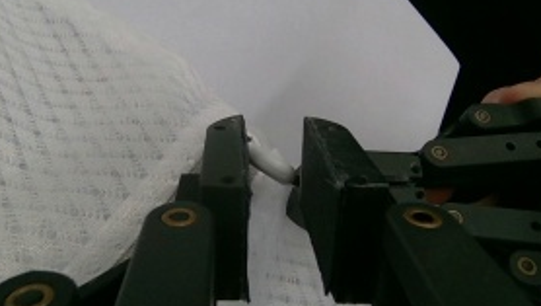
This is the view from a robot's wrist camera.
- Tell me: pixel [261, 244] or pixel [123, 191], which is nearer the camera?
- Pixel [123, 191].
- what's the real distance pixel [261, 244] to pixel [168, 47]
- 9.3 cm.
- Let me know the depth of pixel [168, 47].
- 18.2 cm.
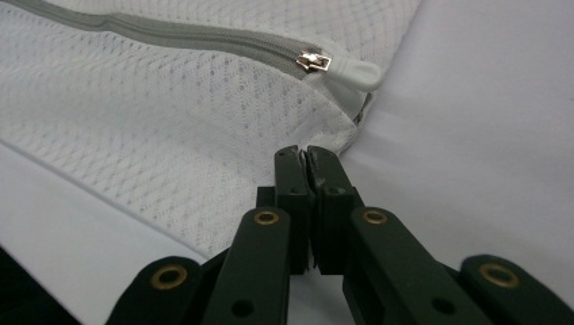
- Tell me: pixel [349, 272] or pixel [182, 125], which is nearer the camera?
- Pixel [349, 272].
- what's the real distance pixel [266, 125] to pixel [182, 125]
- 3.9 cm.
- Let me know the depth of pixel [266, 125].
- 11.4 cm.
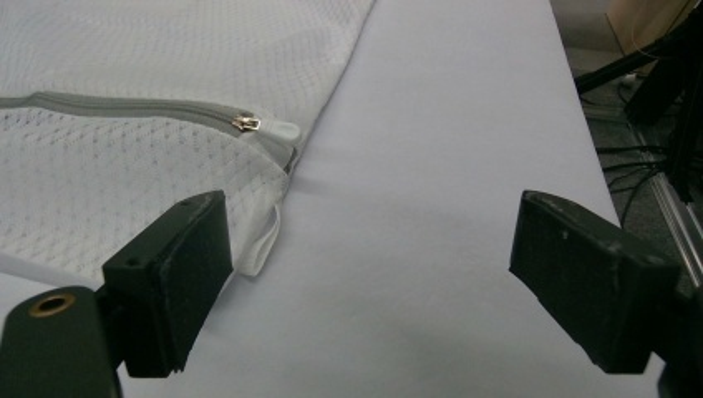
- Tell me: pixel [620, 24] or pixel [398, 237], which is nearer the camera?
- Pixel [398, 237].
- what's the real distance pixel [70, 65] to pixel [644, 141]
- 165.3 cm.
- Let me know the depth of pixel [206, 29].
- 28.6 cm.
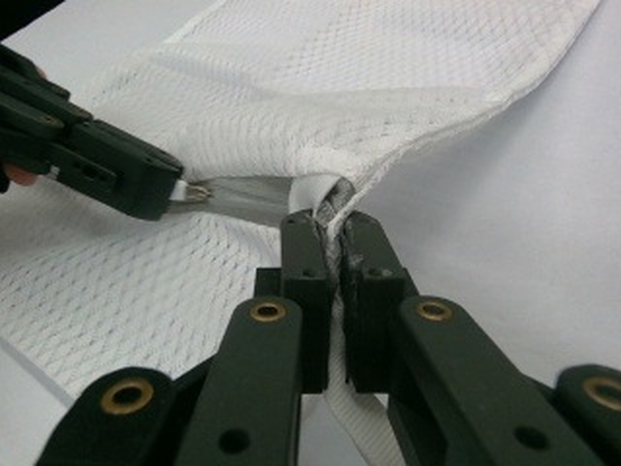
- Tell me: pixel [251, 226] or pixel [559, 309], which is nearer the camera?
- Pixel [559, 309].
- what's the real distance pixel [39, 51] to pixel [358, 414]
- 49.1 cm.
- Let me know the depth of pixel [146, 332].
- 15.8 cm.
